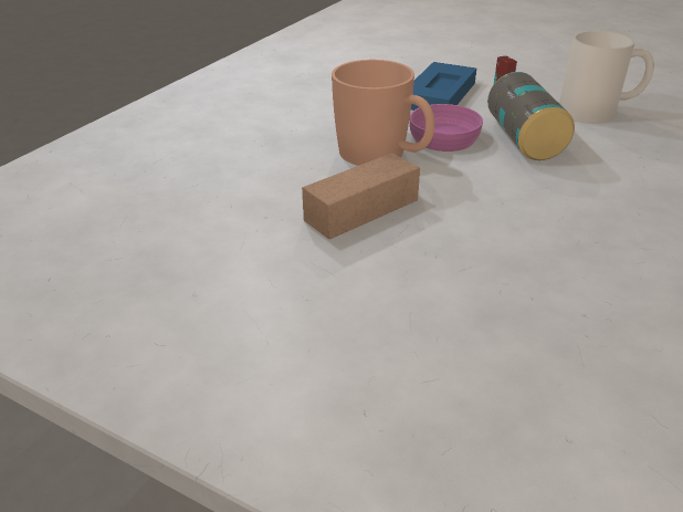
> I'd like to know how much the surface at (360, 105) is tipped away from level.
About 88 degrees
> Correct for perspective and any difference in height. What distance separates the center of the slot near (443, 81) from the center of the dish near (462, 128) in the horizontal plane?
About 13 centimetres
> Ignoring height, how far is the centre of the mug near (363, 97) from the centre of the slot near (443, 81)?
About 20 centimetres
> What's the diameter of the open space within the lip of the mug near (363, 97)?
About 9 centimetres
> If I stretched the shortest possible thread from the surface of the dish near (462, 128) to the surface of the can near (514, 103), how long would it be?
About 2 centimetres
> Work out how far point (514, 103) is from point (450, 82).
About 18 centimetres
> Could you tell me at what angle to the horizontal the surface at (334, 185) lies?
About 0 degrees
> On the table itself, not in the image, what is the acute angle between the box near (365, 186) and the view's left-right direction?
About 38 degrees
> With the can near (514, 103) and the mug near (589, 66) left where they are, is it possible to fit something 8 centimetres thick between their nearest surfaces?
No
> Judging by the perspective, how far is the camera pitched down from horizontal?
About 36 degrees
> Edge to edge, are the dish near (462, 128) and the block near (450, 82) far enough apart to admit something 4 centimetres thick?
No
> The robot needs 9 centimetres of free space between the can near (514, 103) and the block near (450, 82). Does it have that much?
No
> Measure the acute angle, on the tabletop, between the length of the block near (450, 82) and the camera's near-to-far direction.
About 26 degrees
